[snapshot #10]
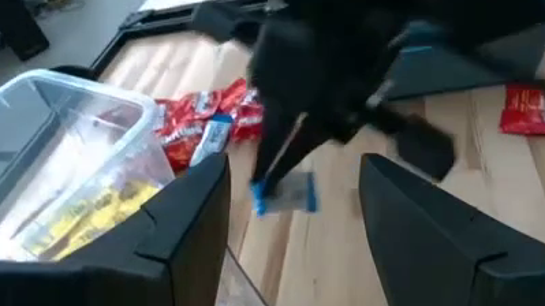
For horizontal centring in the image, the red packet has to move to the left.
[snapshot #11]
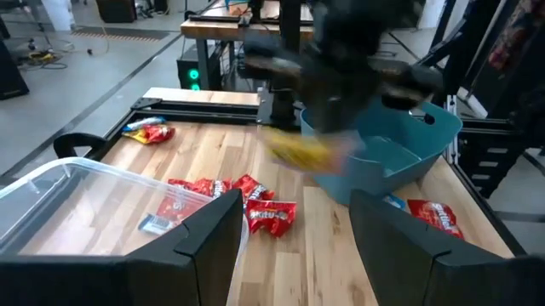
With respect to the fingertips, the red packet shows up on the right side of the frame.
